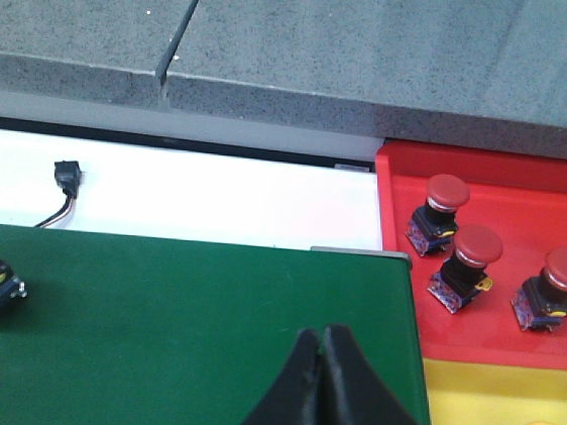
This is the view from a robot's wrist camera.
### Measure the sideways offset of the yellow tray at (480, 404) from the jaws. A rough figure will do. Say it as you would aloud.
Right twelve centimetres.

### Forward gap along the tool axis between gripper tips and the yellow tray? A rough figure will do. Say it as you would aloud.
Twenty-one centimetres.

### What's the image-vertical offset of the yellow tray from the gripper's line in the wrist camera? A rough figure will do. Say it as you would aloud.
Down nineteen centimetres.

